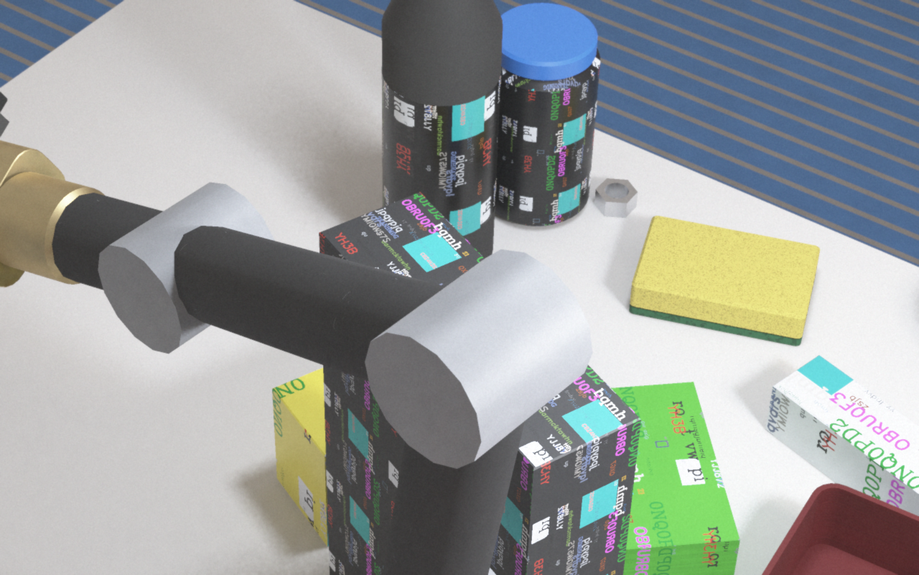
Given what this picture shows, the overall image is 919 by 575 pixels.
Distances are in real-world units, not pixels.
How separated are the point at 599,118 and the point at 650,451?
1446 millimetres

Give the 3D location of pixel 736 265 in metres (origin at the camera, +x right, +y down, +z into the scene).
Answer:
(0.184, -0.014, 1.384)

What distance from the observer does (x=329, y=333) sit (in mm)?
853

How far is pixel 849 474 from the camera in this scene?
4.149ft

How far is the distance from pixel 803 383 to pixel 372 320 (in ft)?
1.72

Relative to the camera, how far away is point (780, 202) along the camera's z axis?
98.30 inches

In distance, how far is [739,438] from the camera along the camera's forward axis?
1.31 metres

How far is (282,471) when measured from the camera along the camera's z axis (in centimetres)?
125.7

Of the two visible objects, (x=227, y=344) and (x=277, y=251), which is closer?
(x=277, y=251)

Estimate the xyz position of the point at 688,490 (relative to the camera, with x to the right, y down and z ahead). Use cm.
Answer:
(12.9, 11.4, 117.4)

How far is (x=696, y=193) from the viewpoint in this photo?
4.856 ft

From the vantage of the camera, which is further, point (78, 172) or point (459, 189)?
point (78, 172)

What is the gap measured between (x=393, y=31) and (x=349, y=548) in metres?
0.33

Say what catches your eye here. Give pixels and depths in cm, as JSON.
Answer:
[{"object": "nut", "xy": [619, 203], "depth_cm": 145.0}, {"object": "box", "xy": [676, 489], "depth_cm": 117.5}]

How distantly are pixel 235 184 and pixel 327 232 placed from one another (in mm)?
454

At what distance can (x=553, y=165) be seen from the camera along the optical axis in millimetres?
1407

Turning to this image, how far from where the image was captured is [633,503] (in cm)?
116.6

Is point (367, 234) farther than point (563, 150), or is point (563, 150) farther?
point (563, 150)
